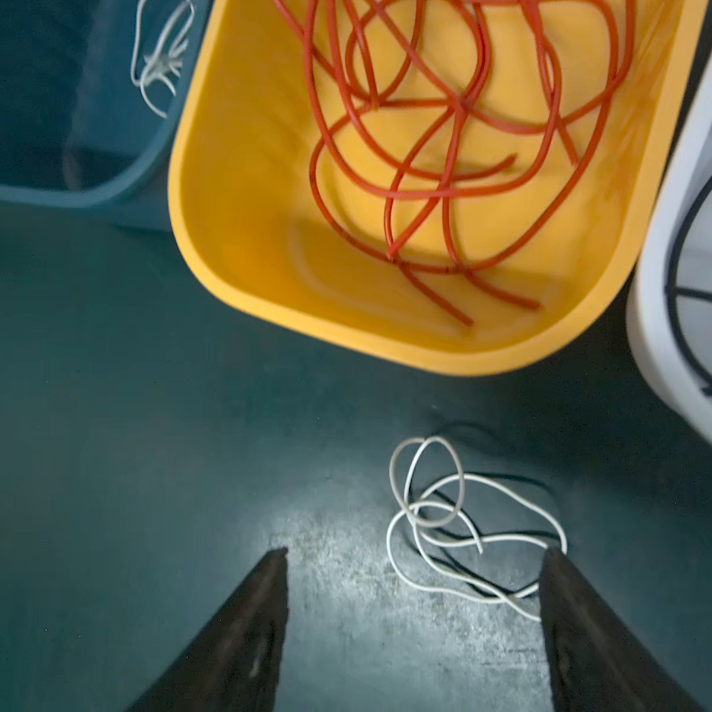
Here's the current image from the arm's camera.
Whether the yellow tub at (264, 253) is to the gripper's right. no
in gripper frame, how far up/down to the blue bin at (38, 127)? It's 3.6 inches up in the gripper's frame.
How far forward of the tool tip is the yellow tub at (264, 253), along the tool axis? About 4.5 inches, forward only.
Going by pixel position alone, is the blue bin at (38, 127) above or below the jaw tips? In the picture, the blue bin at (38, 127) is above the jaw tips.
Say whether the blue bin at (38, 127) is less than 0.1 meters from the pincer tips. no
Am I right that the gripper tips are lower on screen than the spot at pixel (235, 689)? No.
